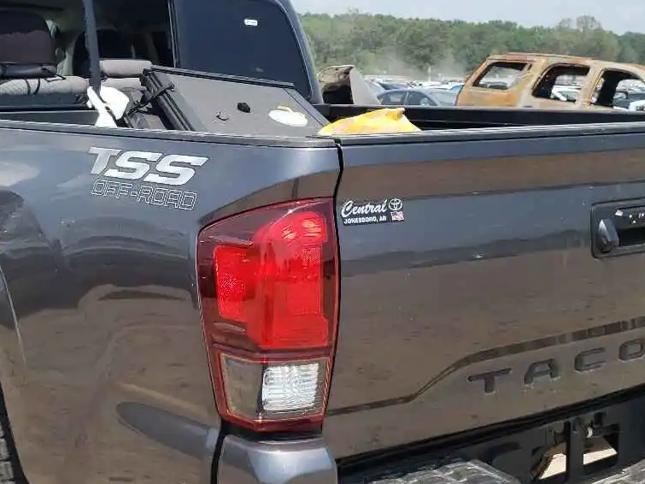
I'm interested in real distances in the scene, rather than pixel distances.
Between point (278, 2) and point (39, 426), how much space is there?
2833 mm

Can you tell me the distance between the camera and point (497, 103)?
42.3 feet

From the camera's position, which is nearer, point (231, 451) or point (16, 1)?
point (231, 451)

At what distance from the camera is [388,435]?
7.37ft

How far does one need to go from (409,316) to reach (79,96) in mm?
2170

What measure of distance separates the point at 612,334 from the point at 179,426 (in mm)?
1183

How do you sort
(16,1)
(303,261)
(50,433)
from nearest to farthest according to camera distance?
(303,261), (50,433), (16,1)

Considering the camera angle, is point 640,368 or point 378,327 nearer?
point 378,327

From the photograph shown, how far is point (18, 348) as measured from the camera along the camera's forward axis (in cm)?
249

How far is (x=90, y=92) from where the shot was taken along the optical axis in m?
3.91

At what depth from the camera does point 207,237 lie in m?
2.06

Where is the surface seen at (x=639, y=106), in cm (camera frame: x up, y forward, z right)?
(200, 1562, 464)

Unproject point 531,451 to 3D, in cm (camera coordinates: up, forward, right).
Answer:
(-53, 261, 52)

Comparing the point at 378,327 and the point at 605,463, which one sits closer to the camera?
the point at 378,327

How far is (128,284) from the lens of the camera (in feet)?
7.24

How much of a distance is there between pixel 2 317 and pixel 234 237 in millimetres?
843

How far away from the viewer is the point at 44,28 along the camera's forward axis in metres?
3.85

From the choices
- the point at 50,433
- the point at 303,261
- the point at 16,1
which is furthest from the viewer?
the point at 16,1

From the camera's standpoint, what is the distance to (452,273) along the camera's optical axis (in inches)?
88.7

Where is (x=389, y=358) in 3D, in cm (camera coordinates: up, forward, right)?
(-25, 218, 14)

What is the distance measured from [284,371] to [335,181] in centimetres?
39

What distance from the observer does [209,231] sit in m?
2.06

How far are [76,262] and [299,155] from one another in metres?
0.66
